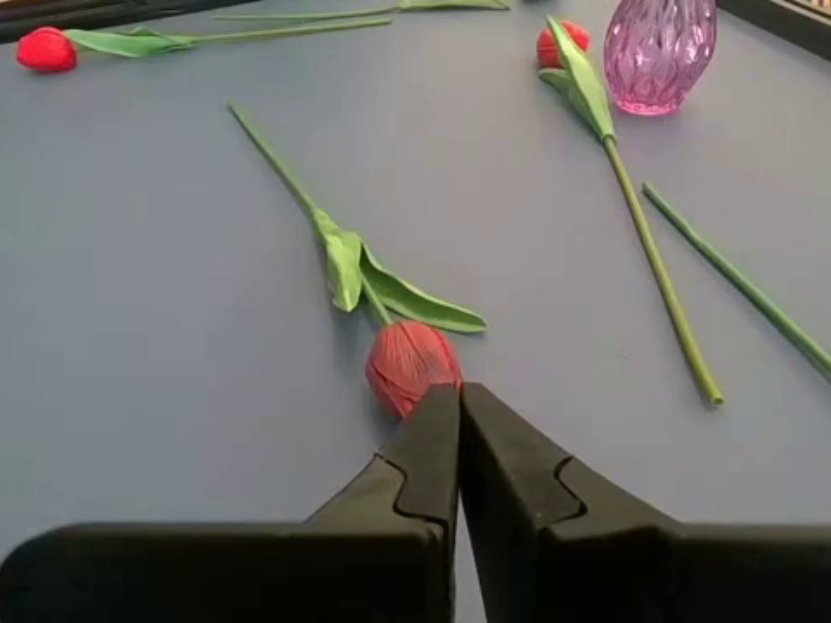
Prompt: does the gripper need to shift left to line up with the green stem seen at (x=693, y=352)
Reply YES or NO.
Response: NO

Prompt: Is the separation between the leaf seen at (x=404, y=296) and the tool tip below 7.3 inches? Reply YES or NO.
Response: YES

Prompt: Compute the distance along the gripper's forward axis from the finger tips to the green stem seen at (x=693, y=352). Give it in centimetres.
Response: 9.6 centimetres along the approach axis.

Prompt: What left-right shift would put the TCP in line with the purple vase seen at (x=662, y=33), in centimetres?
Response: Around 13.2 centimetres to the right.

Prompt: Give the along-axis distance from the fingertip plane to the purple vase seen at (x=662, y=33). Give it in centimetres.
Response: About 25.1 centimetres, forward only.

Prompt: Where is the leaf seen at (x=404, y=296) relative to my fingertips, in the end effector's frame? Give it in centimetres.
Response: In the end effector's own frame, reaching the leaf seen at (x=404, y=296) takes a move of 1.2 centimetres to the left, 2.2 centimetres down and 13.3 centimetres forward.

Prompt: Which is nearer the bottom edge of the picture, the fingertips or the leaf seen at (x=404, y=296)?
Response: The fingertips are closer to the bottom edge than the leaf seen at (x=404, y=296).

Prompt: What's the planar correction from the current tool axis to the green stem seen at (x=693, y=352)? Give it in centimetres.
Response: Move 9.8 centimetres to the right and 3.2 centimetres down.

